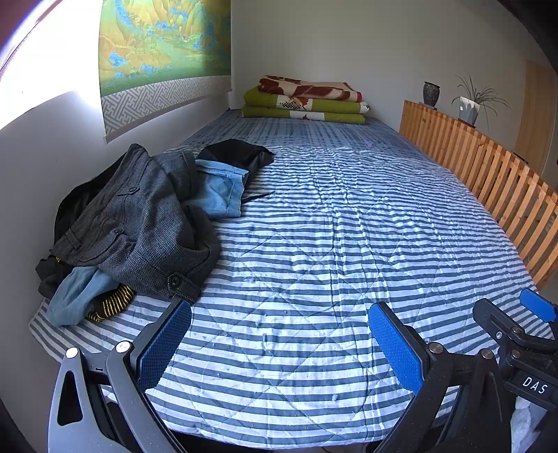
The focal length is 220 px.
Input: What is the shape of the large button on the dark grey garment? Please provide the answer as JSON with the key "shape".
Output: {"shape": "round"}
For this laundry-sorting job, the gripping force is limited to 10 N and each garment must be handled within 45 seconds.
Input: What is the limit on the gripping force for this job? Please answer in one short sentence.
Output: The gripping force is limited to 10 N.
Input: Tell me how far into the scene the black garment near x=237, y=153 sits, measured from the camera. Report lengths in centimeters. Tell me briefly.
Output: The depth at the black garment near x=237, y=153 is 65.1 cm.
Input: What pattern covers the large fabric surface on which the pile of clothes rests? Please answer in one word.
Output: Striped
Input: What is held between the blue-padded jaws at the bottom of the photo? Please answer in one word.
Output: Nothing
Input: Depth to the spot at x=294, y=305, please. Report lengths in centimeters. Tell me briefly.
Output: The depth at the spot at x=294, y=305 is 33.1 cm.
